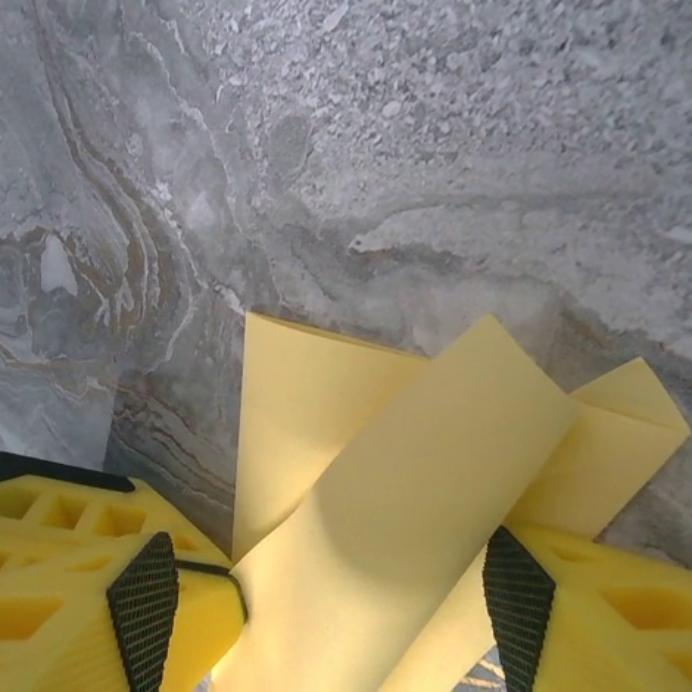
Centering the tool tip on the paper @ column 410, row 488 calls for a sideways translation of 12 mm right.
